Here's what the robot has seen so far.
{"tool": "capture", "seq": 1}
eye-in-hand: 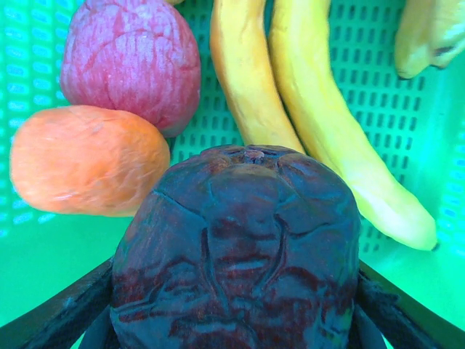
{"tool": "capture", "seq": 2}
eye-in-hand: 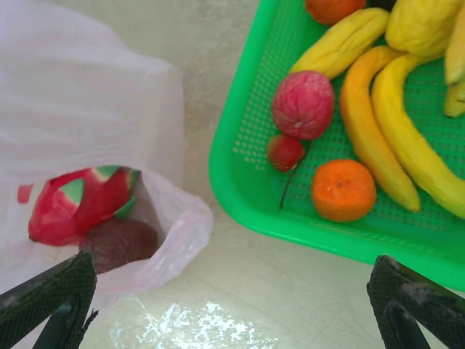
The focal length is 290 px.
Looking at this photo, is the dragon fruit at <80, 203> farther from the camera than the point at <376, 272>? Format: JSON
{"value": true}
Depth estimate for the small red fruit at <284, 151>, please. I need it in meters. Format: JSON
{"value_m": 0.303}
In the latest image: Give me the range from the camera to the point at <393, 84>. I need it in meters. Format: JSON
{"value_m": 0.287}
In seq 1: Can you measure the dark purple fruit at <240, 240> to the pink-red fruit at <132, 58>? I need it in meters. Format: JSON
{"value_m": 0.092}
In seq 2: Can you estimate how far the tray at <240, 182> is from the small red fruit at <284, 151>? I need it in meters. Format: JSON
{"value_m": 0.068}
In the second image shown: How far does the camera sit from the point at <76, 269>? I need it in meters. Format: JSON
{"value_m": 0.081}
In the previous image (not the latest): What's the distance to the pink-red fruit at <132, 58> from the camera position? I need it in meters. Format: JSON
{"value_m": 0.117}
